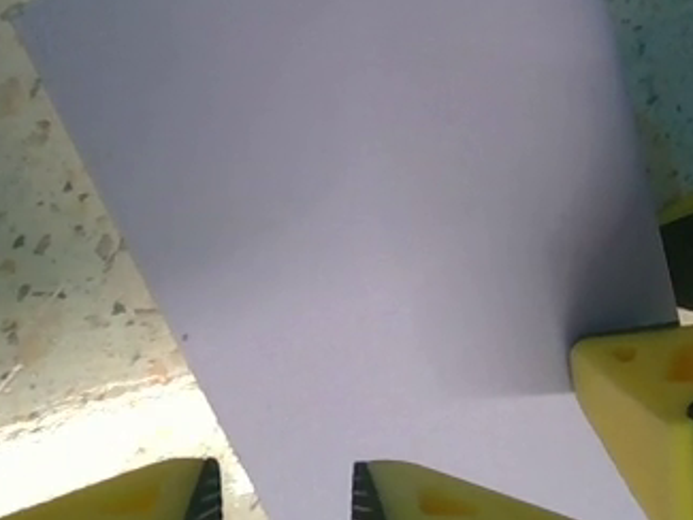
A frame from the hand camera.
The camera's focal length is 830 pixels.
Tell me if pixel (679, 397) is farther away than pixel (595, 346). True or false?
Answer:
false
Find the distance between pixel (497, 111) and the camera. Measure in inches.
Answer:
5.8 in
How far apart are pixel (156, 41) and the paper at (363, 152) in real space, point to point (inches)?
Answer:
1.6 in
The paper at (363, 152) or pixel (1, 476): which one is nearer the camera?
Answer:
pixel (1, 476)
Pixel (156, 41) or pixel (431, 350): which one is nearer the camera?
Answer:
pixel (156, 41)
